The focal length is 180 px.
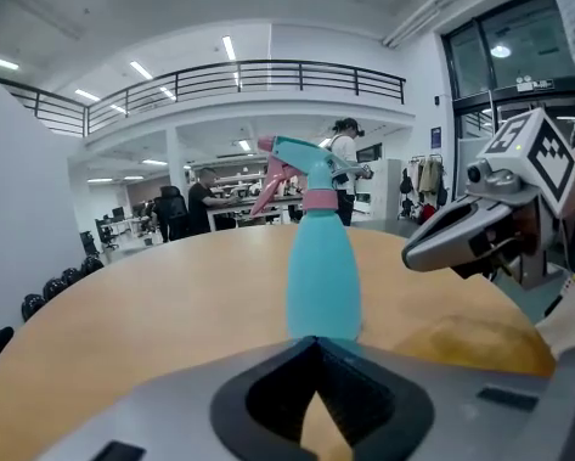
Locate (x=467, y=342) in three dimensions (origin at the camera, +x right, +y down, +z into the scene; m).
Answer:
(0.180, 0.111, 0.113)

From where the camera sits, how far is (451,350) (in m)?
0.112

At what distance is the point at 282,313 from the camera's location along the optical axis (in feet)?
0.698

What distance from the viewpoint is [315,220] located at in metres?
0.134

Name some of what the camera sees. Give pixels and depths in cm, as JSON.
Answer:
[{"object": "bottle", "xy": [322, 271], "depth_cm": 12.7}]

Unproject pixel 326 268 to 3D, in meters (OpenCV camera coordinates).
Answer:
(0.028, 0.027, 0.126)

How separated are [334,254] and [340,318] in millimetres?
50

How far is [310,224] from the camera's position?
135mm

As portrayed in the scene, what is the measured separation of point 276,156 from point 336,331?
187 mm

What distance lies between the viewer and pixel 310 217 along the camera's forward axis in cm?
13.7

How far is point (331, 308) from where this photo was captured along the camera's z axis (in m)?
0.127

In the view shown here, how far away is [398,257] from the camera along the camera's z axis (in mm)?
342

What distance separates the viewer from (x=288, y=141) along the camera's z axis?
19.6cm
